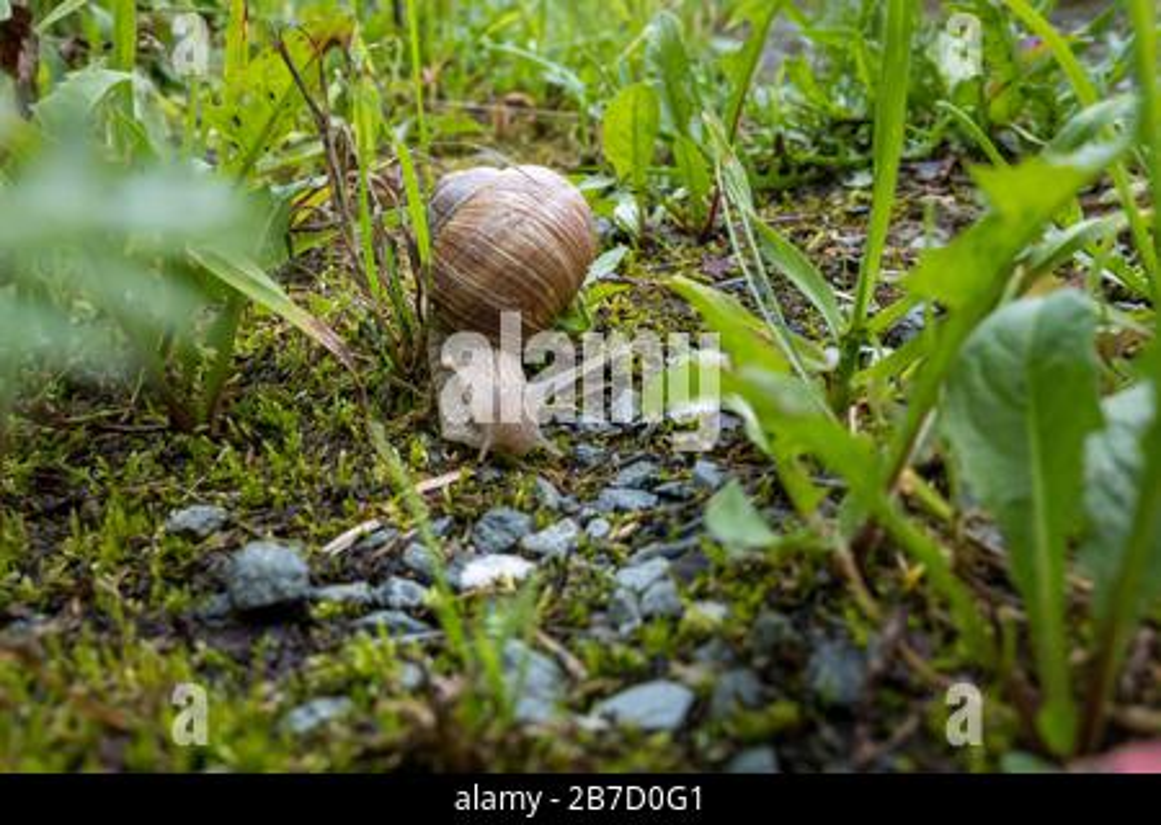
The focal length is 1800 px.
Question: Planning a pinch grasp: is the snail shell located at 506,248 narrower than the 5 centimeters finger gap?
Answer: yes

